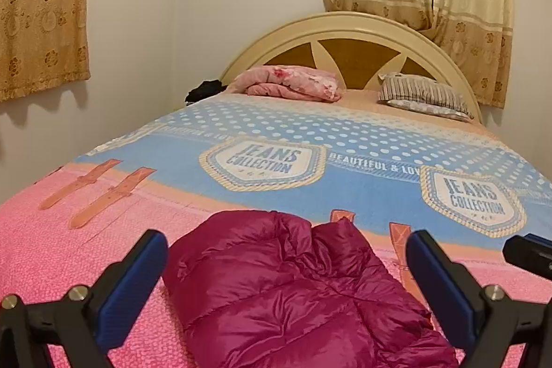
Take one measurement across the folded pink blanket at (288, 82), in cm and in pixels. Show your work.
Real size: about 54.7 cm
Edges: (236, 77), (339, 87)
Size in pixels = sqrt((339 - 236)^2 + (87 - 77)^2) = 103 px
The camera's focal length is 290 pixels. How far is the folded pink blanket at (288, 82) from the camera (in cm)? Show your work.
Distance = focal length * real size / size in pixels = 290 * 54.7 / 103 = 154.0 cm
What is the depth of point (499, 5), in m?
1.425
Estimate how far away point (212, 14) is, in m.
1.943
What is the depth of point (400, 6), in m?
1.678
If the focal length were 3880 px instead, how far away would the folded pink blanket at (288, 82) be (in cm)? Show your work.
Distance = focal length * real size / size in pixels = 3880 * 54.7 / 103 = 2060.5 cm
